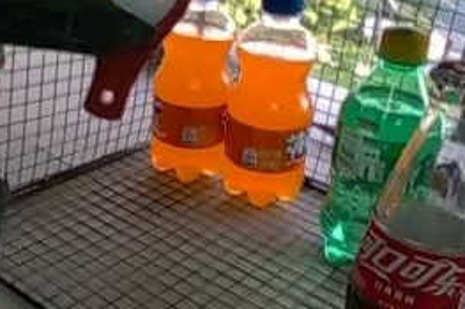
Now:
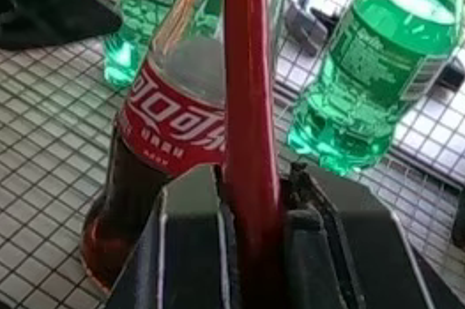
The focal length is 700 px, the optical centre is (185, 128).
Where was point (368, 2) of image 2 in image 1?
out of view
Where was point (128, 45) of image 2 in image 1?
[342, 223]
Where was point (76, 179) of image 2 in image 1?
out of view
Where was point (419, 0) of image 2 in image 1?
out of view
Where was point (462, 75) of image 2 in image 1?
out of view
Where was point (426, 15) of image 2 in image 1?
out of view
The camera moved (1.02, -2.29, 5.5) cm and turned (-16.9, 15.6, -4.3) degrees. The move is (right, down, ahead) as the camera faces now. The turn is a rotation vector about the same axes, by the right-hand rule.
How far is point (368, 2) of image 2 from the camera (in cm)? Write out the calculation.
Same point in image 1: out of view, so can't triangulate
Depth ≈ 35.8 cm
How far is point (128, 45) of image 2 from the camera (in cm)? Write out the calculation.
Same point in image 1: (342, 223)
Lens distortion: small
Corrected for the turn = (342, 223) rotated by (16.9, -15.6, 4.3) degrees = (148, 18)
Shift in y = 18 - 45 = -27 px
Pixels from centre = 18 - 128 = -110 px
Depth = (focal length * move down - pixels from centre * move ahead) / shift = (700 * (-2.29) - (-110) * 5.5) / (-27) = (-1603 - (-605)) / (-27) = -998 / (-27) = 37.0 cm
